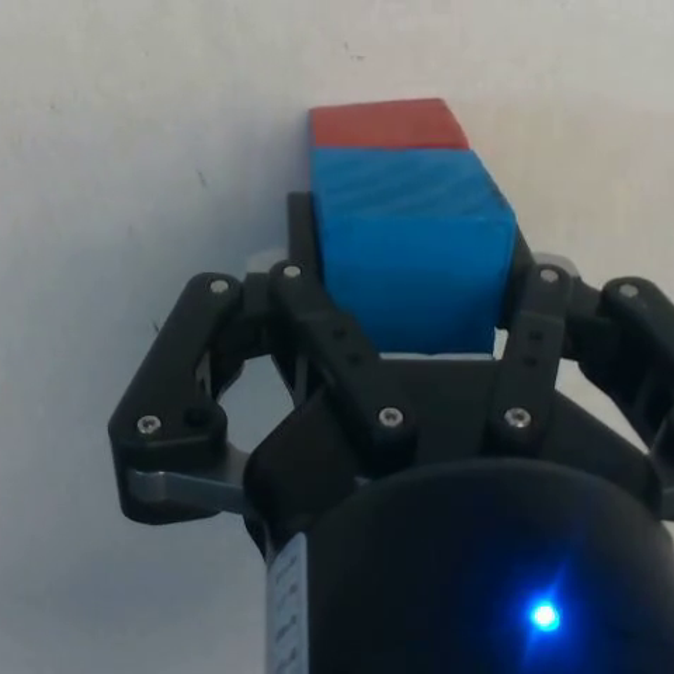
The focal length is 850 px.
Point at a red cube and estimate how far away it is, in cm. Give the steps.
Location: (385, 127)
Endpoints: (311, 126), (457, 123)
Size in pixels = sqrt((457 - 311)**2 + (126 - 123)**2) = 146 px
Actual size ~ 4.9 cm
Depth = focal length * actual size / size in pixels = 850 * 4.9 / 146 = 28.5 cm
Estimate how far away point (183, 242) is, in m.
0.340
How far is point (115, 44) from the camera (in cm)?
30.2
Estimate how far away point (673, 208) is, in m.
0.338
